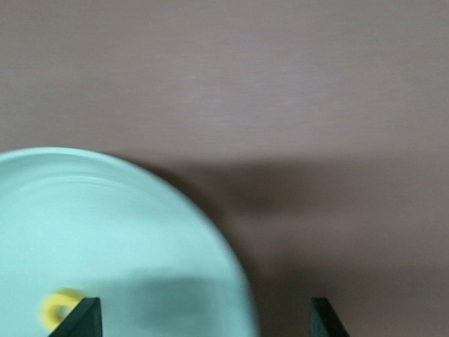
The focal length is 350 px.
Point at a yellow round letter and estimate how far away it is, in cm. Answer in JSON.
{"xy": [60, 303], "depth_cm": 19.9}
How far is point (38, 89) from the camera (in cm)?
19.8
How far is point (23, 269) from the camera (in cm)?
20.2
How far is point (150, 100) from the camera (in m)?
0.193
